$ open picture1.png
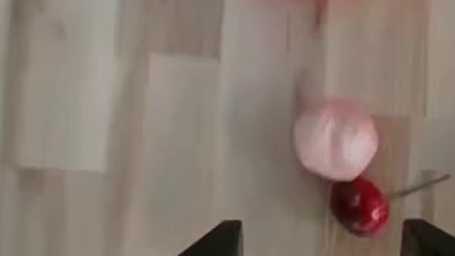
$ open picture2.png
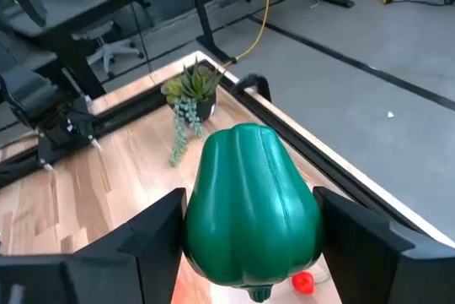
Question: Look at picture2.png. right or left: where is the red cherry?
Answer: right

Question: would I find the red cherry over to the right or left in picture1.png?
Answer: right

